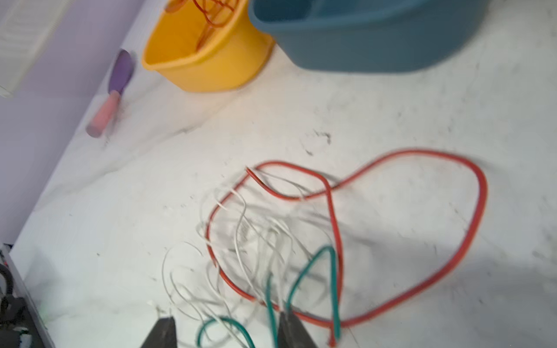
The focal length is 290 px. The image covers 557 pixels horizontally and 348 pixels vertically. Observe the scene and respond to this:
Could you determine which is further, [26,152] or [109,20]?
[109,20]

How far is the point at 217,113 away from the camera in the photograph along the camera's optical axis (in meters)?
0.315

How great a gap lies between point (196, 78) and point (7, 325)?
0.399 m

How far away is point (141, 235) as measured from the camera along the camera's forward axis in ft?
0.974

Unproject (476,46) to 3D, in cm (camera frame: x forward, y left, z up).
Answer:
(20.7, -12.0, 7.5)

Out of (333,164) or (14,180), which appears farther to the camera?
(14,180)

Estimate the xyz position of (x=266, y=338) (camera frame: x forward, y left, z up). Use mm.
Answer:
(193, 9, -98)

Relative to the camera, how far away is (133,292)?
268 millimetres

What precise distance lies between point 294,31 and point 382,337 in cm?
18.1

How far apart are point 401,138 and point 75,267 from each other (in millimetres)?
384

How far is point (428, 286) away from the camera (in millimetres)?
167

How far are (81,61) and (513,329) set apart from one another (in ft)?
2.447

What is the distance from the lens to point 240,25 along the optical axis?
0.254m

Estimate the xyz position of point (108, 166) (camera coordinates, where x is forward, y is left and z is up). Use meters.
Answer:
(0.401, 0.256, 0.010)

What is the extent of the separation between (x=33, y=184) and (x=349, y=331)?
0.660m

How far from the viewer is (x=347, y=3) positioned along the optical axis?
0.277 m

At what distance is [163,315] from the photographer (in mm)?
240

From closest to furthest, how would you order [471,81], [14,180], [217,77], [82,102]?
[471,81] → [217,77] → [14,180] → [82,102]

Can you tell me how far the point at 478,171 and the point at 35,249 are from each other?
22.30 inches

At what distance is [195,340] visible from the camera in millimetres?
216

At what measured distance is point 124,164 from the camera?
0.376m

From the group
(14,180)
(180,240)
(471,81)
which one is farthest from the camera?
(14,180)

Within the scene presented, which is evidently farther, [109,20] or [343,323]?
[109,20]
